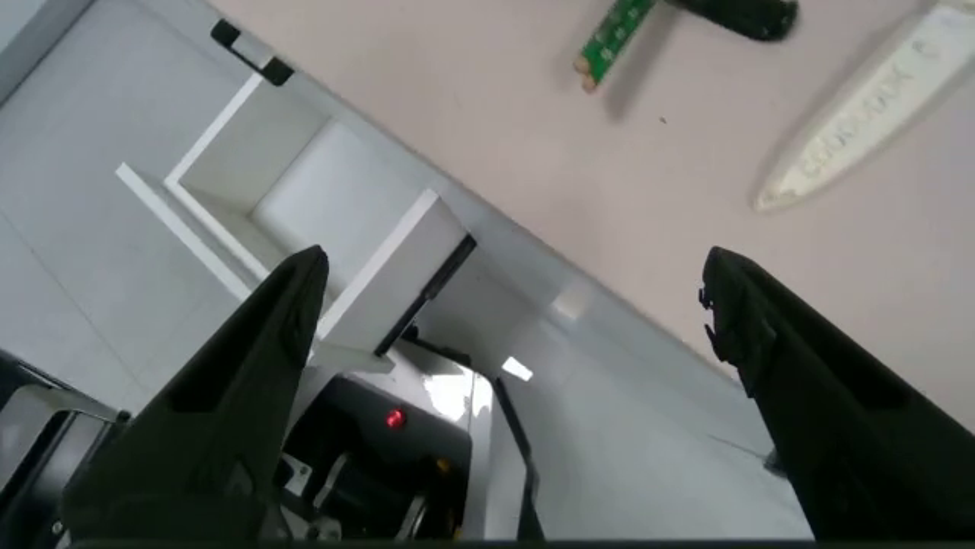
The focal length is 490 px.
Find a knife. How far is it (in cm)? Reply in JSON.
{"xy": [861, 118], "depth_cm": 19.1}
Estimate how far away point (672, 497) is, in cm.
87.3
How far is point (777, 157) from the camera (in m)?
0.20
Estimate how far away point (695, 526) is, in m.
0.86
